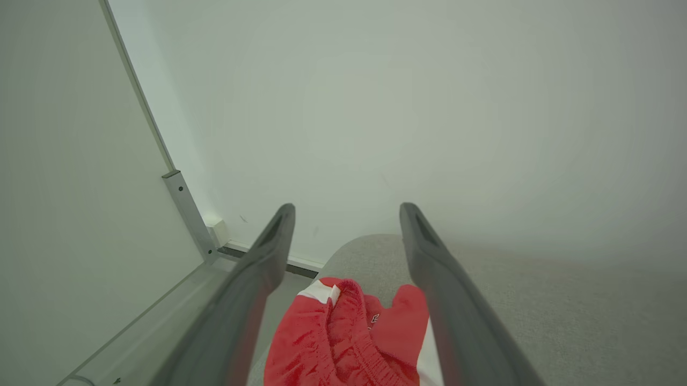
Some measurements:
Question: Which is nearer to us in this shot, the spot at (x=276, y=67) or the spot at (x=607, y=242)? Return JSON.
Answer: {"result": "spot at (x=607, y=242)"}

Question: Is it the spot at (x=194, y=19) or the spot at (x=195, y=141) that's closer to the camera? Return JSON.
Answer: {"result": "spot at (x=194, y=19)"}

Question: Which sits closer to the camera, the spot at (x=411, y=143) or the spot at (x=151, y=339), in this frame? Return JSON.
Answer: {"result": "spot at (x=411, y=143)"}

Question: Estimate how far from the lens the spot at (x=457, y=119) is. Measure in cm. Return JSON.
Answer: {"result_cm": 43}

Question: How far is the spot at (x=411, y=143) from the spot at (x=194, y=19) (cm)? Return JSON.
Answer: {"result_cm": 54}

